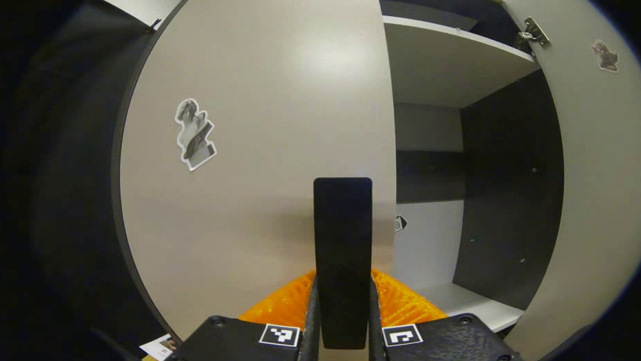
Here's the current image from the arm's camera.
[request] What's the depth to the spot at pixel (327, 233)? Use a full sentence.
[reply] The spot at pixel (327, 233) sits 10.4 centimeters from the camera.
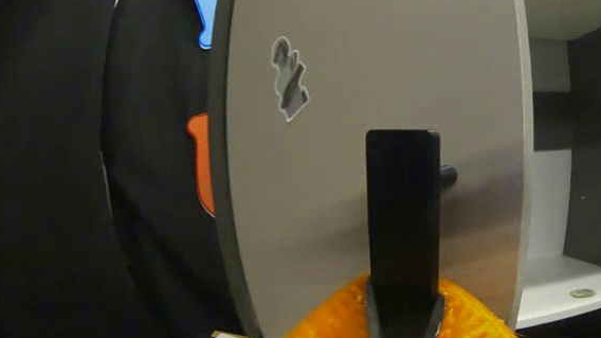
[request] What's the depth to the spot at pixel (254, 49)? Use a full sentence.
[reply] The spot at pixel (254, 49) sits 24.9 centimeters from the camera.
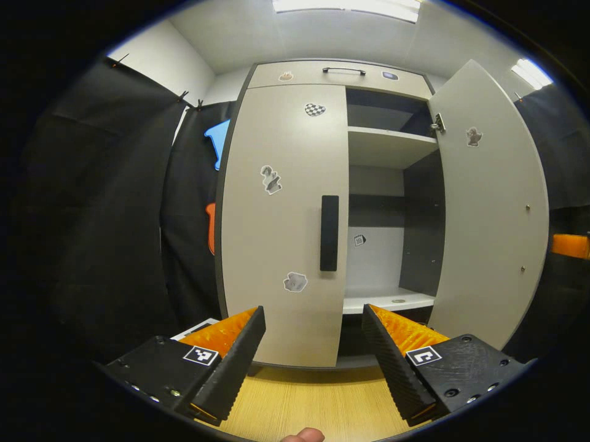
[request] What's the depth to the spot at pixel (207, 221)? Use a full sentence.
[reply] The spot at pixel (207, 221) sits 77.0 centimeters from the camera.
